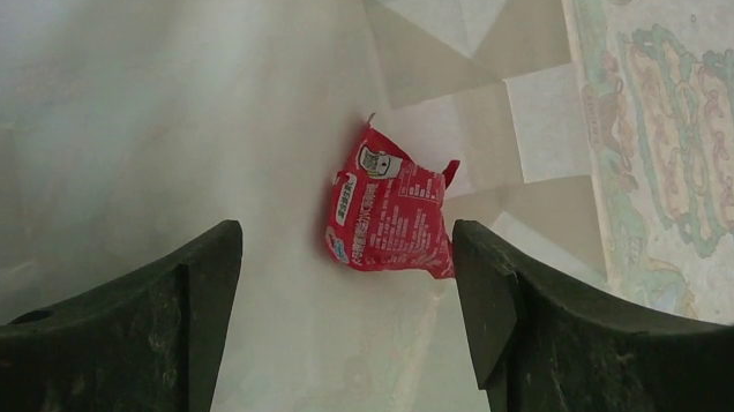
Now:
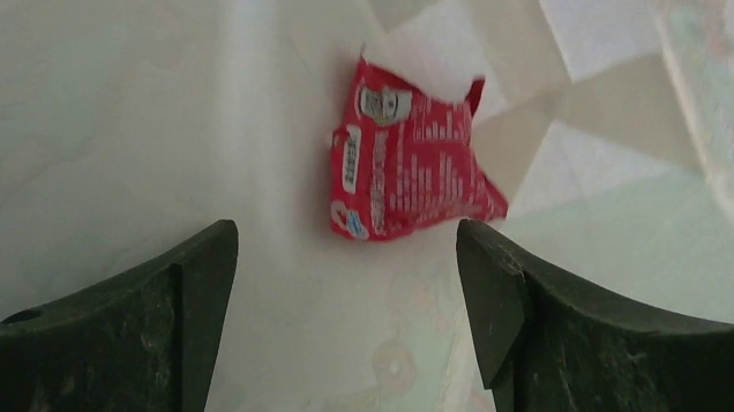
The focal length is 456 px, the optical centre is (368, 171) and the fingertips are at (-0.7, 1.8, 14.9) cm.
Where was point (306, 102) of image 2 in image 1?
[324, 147]
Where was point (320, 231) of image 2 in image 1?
[313, 251]
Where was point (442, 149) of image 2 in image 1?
[420, 206]
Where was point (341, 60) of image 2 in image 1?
[355, 120]
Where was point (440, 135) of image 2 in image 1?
[420, 195]
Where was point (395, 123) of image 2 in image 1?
[385, 178]
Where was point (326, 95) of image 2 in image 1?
[338, 144]
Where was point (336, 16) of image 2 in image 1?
[358, 87]
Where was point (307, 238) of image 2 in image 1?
[302, 255]
